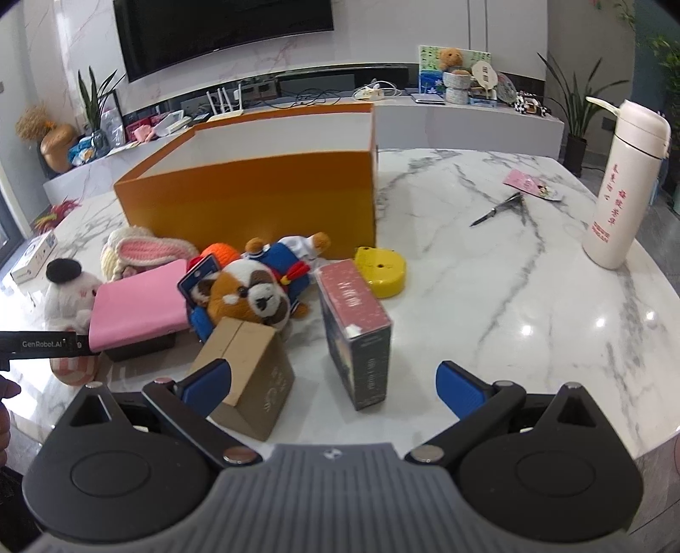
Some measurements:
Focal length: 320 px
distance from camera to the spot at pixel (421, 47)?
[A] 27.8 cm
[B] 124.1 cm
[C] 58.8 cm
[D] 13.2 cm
[B] 124.1 cm
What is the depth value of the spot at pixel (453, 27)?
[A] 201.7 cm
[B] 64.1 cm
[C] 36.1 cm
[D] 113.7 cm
[D] 113.7 cm
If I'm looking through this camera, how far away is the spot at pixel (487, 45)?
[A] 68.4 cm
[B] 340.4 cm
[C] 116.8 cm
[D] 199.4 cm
[C] 116.8 cm
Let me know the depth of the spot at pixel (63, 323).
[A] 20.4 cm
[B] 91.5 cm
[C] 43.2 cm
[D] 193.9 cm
[A] 20.4 cm
